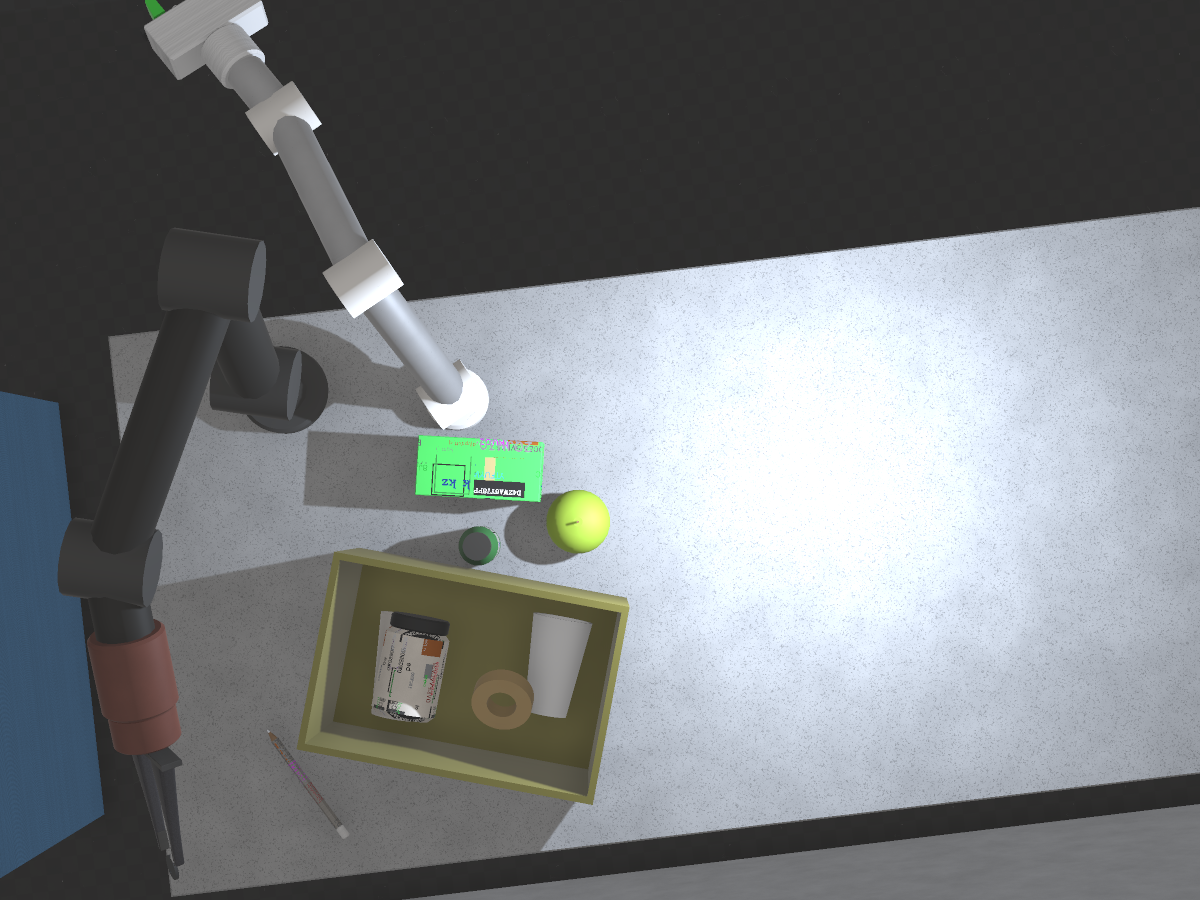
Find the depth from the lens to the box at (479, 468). 2.20 m
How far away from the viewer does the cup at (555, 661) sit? 2.21 m
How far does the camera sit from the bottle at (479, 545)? 2.19 m
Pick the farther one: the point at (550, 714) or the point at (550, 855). the point at (550, 855)
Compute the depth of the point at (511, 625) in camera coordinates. 2.27 m
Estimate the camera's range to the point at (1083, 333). 2.28 m
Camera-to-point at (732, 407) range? 2.28 m
